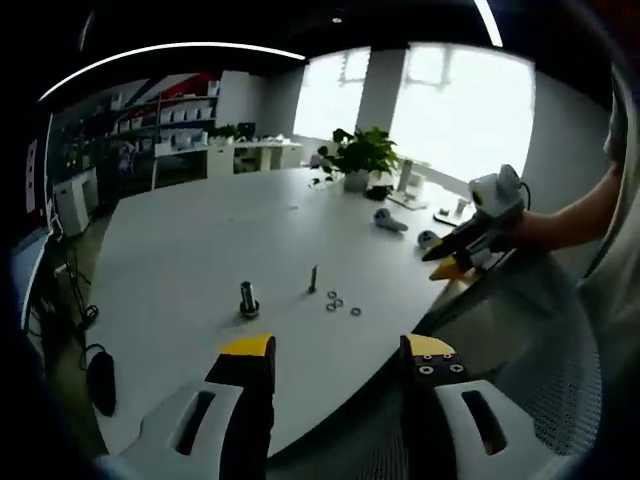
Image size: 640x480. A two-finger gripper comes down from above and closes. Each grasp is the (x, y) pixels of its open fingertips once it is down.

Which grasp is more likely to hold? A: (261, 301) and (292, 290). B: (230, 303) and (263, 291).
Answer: B

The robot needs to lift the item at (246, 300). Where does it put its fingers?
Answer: [[233, 301], [261, 294]]

